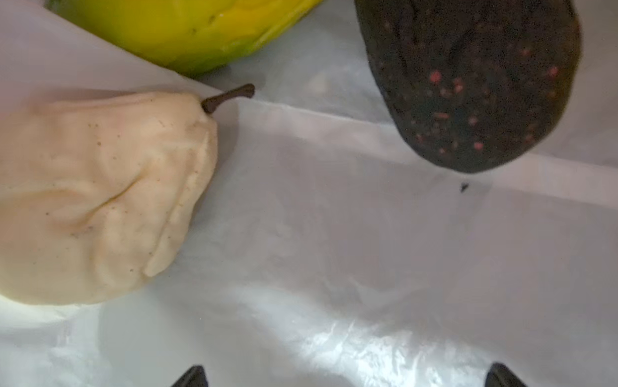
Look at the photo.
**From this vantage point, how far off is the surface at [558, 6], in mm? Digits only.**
78

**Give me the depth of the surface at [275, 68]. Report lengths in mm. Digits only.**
145

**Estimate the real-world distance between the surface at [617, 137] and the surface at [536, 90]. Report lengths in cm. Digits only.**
6.1

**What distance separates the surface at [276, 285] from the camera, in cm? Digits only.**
14.9

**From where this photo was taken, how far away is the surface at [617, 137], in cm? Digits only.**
11.0

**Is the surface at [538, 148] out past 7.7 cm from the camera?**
yep

